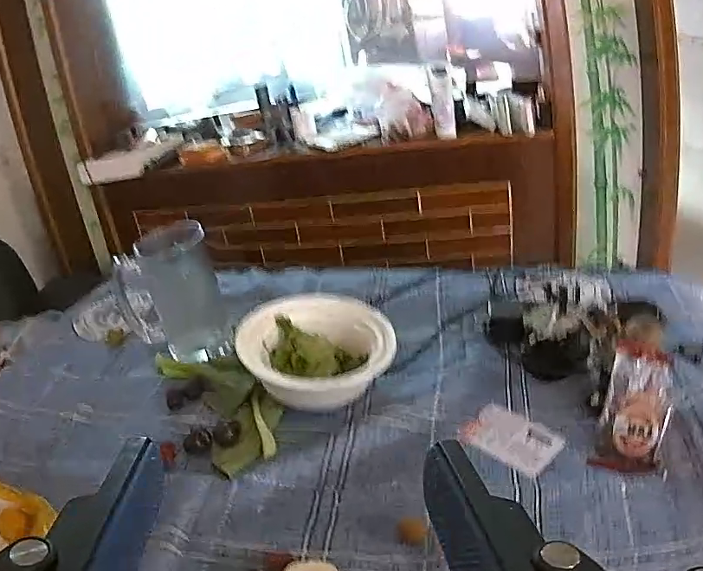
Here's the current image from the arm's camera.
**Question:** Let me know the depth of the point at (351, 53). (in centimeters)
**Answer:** Close to 124.6 cm.

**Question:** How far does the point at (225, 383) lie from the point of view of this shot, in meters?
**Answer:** Looks like 0.519 m.

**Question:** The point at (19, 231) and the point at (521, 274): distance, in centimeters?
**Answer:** They're about 166.0 cm apart.

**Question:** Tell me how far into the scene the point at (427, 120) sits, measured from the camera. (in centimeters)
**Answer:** Estimated at 110.5 cm.

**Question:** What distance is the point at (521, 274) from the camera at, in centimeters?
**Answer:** The point at (521, 274) sits about 66.5 cm away.

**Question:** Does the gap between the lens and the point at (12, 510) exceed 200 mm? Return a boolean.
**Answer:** True

